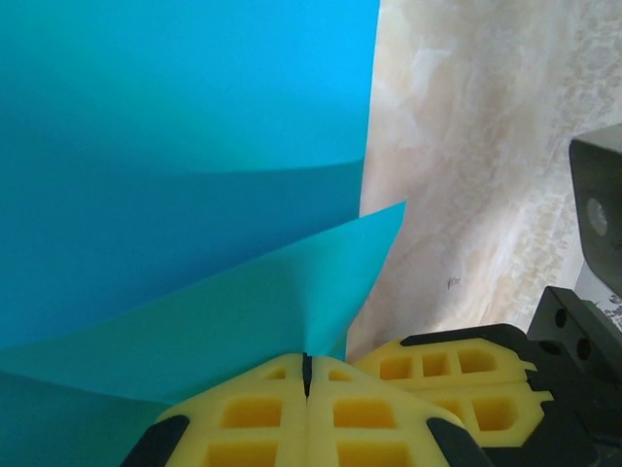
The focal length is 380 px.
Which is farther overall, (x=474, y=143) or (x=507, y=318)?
(x=507, y=318)

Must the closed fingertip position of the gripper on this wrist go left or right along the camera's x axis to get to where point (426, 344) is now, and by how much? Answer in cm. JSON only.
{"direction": "right", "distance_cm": 3.9}

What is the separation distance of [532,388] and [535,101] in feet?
0.500

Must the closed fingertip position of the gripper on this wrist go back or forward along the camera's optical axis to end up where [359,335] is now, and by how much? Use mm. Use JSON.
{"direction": "forward", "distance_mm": 38}

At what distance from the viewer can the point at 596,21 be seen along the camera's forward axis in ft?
0.729

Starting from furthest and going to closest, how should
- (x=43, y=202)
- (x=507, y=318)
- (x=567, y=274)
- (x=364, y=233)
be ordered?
(x=567, y=274)
(x=507, y=318)
(x=364, y=233)
(x=43, y=202)

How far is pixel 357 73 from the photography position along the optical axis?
0.093 m

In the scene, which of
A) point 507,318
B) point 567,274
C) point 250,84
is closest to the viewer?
point 250,84

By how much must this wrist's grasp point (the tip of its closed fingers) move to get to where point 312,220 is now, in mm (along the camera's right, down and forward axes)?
(1, -38, 1)

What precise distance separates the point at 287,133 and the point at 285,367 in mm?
51

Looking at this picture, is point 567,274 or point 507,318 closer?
point 507,318

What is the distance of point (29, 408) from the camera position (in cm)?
5.6

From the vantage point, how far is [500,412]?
0.324ft

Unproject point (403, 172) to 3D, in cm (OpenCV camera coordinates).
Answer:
(3.2, -2.0, 12.2)

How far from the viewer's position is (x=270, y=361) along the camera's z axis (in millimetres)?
87

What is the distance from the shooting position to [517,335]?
0.389ft

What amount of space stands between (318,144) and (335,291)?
36 millimetres

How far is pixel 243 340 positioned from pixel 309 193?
3.7 centimetres

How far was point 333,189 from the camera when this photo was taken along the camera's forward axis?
98 millimetres

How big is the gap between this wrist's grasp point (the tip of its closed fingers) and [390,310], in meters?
0.059

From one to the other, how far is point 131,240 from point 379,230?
0.064m

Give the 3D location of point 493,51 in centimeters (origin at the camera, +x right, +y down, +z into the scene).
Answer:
(7.1, -6.9, 14.1)

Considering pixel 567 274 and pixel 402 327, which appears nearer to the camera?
pixel 402 327

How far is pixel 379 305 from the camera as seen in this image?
137 mm

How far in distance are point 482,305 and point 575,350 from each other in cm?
11.3

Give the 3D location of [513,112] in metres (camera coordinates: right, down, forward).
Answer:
(0.096, -0.057, 0.174)

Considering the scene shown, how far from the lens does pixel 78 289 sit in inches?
2.25
